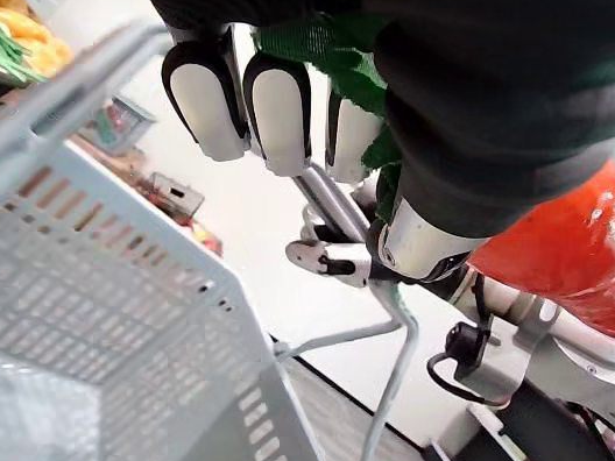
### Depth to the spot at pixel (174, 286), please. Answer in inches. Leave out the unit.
14.7

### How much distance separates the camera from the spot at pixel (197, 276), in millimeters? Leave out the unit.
374

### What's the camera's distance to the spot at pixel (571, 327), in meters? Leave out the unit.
0.257

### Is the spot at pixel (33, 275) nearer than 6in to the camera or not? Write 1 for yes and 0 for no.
0

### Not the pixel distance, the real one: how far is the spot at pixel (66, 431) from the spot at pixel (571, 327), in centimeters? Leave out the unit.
43.6

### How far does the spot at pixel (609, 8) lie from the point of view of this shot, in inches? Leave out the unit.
1.6

